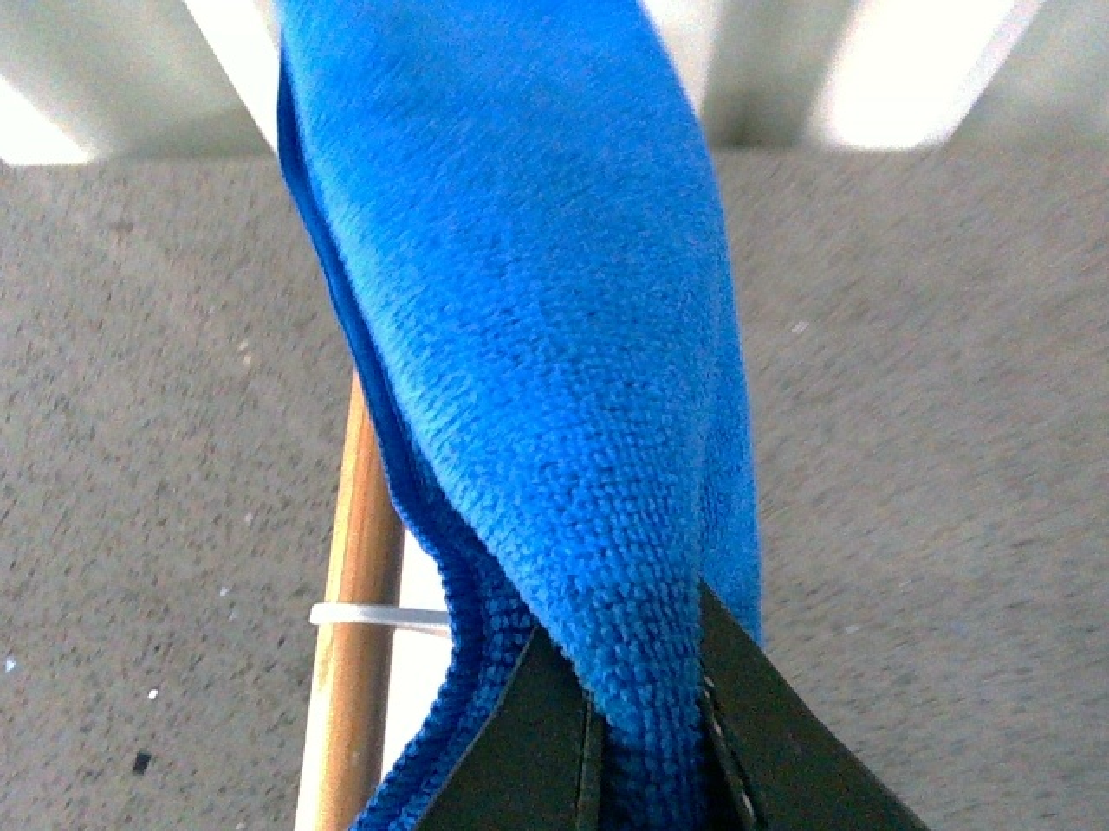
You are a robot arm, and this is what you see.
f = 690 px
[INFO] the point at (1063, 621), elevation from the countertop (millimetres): 0
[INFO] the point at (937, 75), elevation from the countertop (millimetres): 48
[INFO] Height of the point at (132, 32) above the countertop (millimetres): 41
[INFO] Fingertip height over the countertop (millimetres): 175
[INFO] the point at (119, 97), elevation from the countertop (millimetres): 18
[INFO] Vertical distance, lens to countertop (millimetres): 277
